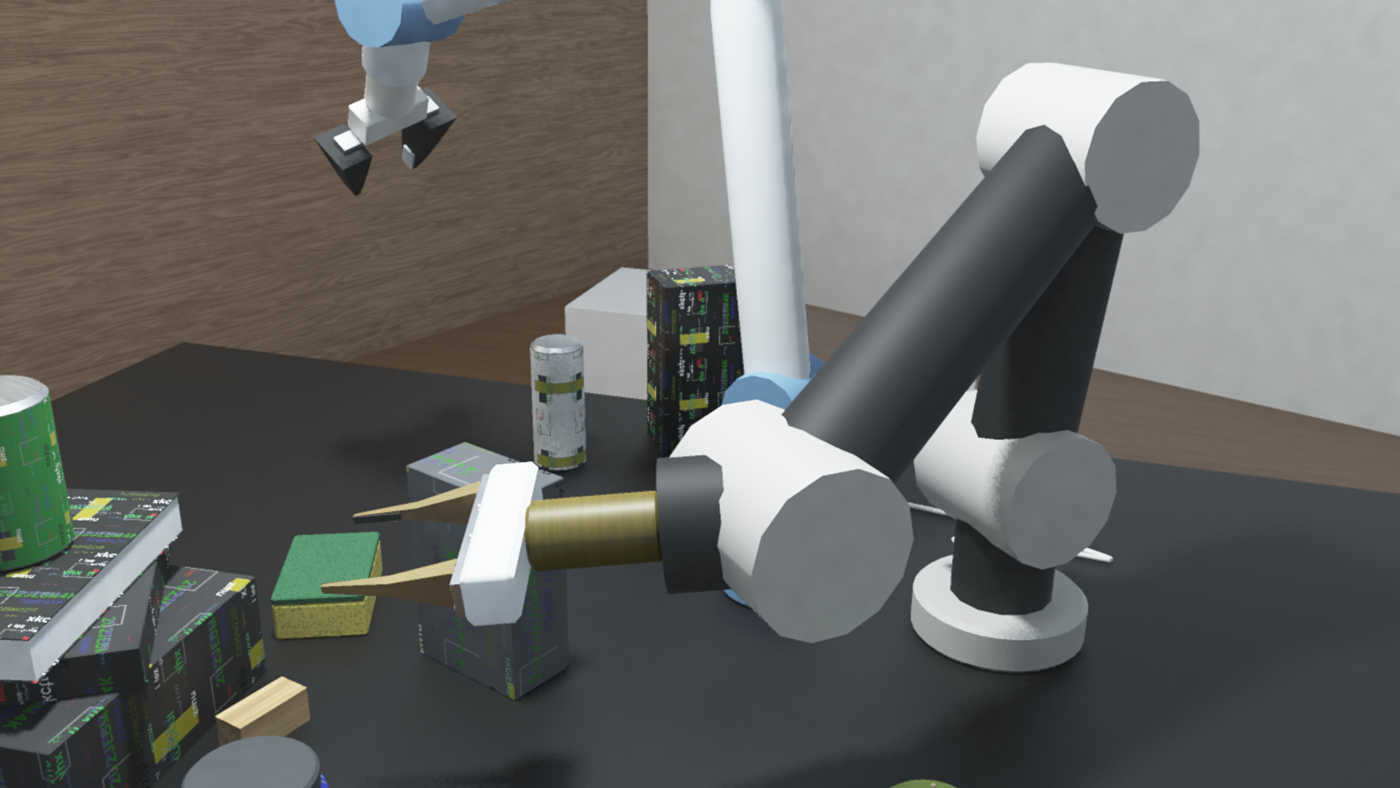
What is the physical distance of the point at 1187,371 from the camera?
3699 mm

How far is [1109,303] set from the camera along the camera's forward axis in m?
3.79

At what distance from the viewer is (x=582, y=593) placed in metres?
1.07

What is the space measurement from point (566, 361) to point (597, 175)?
338.9 centimetres

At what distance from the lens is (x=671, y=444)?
1335mm

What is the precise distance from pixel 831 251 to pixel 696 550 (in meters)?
3.73

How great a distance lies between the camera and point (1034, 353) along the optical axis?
908 millimetres

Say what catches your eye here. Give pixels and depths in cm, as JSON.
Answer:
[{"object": "can", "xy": [558, 403], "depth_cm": 126.5}, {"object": "box", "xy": [689, 348], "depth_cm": 130.3}]

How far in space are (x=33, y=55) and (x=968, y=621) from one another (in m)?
2.80

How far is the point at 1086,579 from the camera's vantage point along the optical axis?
1.10 metres

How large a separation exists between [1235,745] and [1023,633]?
161mm

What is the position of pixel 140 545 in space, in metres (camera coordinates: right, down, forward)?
(-0.381, 0.103, 0.862)

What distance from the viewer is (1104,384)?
3738 mm

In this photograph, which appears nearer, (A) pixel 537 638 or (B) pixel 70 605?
(B) pixel 70 605

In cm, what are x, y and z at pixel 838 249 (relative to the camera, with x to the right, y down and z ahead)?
(47.4, -49.5, 433.3)

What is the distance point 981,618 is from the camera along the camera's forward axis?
968 mm

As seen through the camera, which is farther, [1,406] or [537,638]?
[537,638]

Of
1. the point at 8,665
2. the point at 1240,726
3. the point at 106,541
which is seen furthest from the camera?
the point at 1240,726
